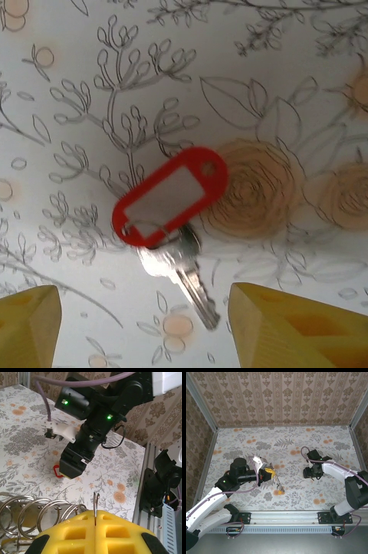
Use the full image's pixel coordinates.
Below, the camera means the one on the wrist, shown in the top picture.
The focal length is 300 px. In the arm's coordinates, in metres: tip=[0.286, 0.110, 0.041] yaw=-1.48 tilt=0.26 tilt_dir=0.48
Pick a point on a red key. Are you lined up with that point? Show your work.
Red key: at (168, 198)
Going straight down, the gripper lands at: (151, 256)
Gap right in the picture ≈ 0.007 m
Gap up in the picture ≈ 0.025 m
Picture right, in the arm's axes = (cos(yaw), sin(yaw)) = (cos(-1.48), sin(-1.48)) = (0.091, -0.996)
Picture up, in the arm's axes = (-sin(yaw), cos(yaw)) = (0.996, 0.091)
Move = gap right * picture right + gap up * picture up = 0.007 * (0.091, -0.996) + 0.025 * (0.996, 0.091) = (0.026, -0.005) m
Goal = tip + move = (0.286, 0.110) + (0.026, -0.005) = (0.312, 0.105) m
Length of the move = sqrt(0.026^2 + (-0.005)^2) = 0.026 m
Lined up (within 0.02 m)? 0.026 >= 0.02, so no
